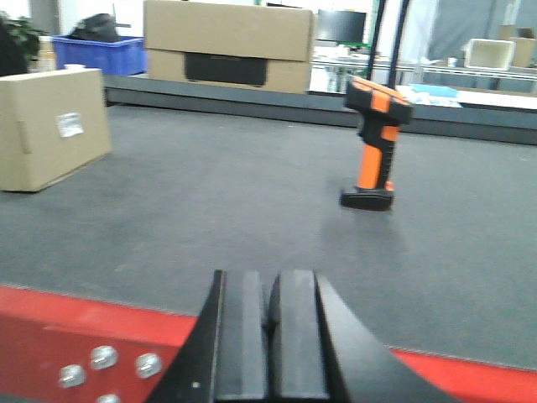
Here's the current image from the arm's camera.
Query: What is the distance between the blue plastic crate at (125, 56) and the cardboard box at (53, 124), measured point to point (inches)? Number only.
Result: 62.0
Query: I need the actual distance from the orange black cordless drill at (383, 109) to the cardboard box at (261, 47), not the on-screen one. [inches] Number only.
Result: 27.7
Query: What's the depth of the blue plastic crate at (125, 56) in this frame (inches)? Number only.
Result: 80.1
